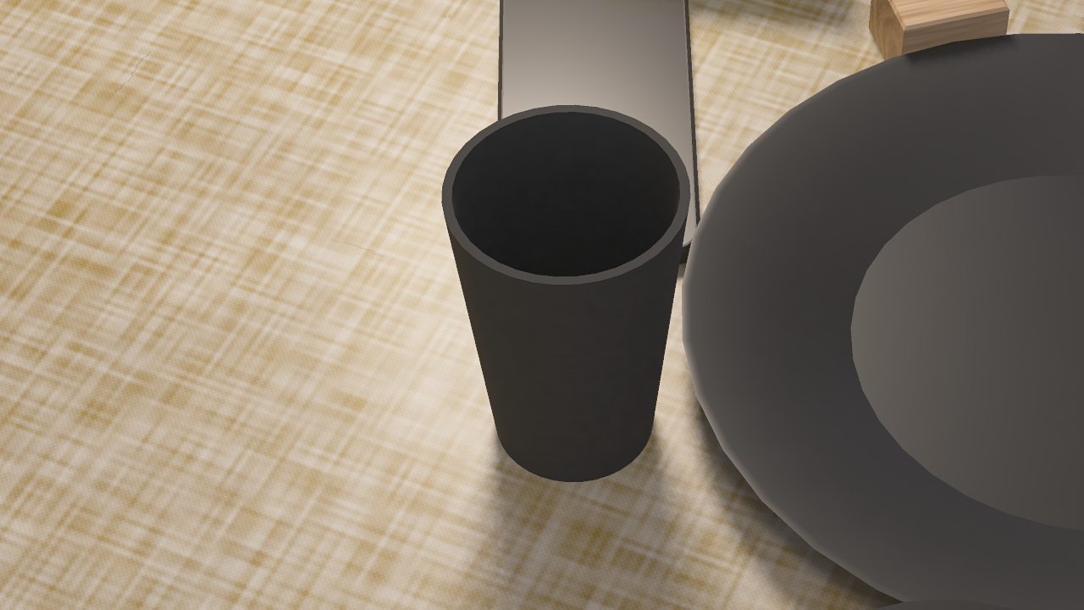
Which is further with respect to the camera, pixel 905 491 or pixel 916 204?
pixel 916 204

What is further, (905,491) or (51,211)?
(51,211)

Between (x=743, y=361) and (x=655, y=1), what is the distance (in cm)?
18.0

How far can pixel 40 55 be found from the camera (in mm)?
929

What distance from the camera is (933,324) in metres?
0.823

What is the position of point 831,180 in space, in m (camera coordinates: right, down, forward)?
(0.098, -0.042, 0.857)

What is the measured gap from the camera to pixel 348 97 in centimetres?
90.9

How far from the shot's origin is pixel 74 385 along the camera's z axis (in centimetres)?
82.4

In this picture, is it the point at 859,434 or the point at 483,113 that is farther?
the point at 483,113

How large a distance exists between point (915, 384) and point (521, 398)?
0.134 metres

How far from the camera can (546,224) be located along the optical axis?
0.779 metres

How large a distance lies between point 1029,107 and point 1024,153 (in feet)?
0.061

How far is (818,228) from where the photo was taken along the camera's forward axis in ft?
2.772

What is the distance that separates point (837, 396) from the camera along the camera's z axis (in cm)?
80.1

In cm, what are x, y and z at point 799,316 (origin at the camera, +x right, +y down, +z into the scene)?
(8.4, 0.4, 82.1)

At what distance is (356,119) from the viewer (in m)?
0.901

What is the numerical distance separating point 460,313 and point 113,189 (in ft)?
0.449

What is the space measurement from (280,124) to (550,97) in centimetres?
9.7

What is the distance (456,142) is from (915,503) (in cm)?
22.2

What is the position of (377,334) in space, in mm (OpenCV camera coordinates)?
(-54, 10, 834)

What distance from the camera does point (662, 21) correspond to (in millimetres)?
918
